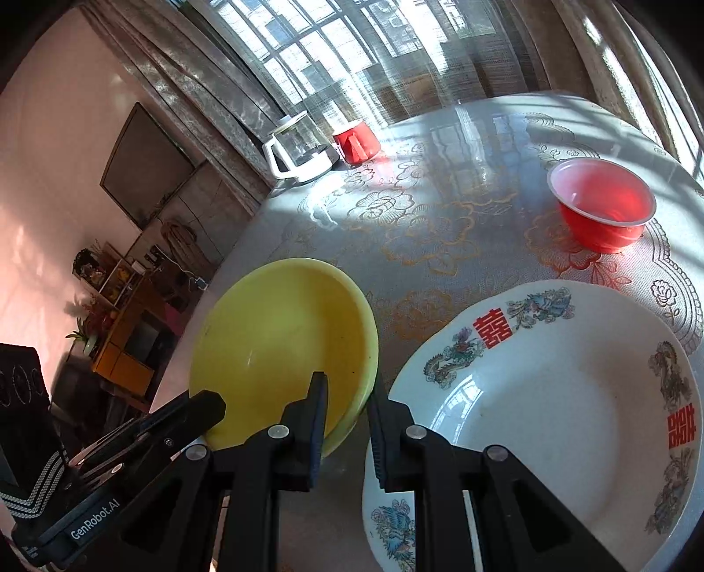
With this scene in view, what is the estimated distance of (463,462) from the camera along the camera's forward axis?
0.066 m

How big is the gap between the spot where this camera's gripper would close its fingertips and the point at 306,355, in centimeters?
4.3

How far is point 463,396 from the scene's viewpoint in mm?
141

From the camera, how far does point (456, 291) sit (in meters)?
0.227

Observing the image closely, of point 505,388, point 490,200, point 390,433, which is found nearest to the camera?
point 390,433

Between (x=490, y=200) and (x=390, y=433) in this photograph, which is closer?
(x=390, y=433)

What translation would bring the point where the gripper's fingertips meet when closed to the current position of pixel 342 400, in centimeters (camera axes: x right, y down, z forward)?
(-0.3, 1.4, 1.2)

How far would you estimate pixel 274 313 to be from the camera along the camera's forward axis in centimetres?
16.8

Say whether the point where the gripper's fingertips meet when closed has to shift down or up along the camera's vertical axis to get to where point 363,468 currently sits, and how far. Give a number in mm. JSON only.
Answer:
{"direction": "down", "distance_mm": 82}

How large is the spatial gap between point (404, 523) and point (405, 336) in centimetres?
15.3

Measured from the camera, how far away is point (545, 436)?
114 millimetres

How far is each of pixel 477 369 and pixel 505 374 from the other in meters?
0.019

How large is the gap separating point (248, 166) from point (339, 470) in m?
1.262

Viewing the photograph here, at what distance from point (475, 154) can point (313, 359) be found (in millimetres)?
404

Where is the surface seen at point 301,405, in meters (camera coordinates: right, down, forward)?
(-0.017, 0.037, 0.095)

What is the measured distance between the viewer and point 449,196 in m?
0.313

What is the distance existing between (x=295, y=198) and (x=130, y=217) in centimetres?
194.2

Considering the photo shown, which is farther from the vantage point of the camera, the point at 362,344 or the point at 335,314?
the point at 335,314

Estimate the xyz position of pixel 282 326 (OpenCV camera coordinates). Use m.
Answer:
(-0.040, 0.012, 0.169)

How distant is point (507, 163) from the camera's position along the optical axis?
29.6 centimetres

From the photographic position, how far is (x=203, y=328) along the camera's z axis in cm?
15.8

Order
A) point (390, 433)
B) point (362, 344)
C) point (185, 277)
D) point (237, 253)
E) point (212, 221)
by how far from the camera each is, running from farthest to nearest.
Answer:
point (185, 277) → point (212, 221) → point (237, 253) → point (362, 344) → point (390, 433)

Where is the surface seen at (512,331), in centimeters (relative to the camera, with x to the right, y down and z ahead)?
(9.9, 1.5, 13.9)

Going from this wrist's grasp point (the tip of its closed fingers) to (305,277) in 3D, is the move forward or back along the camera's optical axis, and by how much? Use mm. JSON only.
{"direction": "forward", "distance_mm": 24}

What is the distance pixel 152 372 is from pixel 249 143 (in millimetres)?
2376

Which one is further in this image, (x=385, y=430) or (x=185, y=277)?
(x=185, y=277)

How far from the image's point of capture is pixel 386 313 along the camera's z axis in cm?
25.3
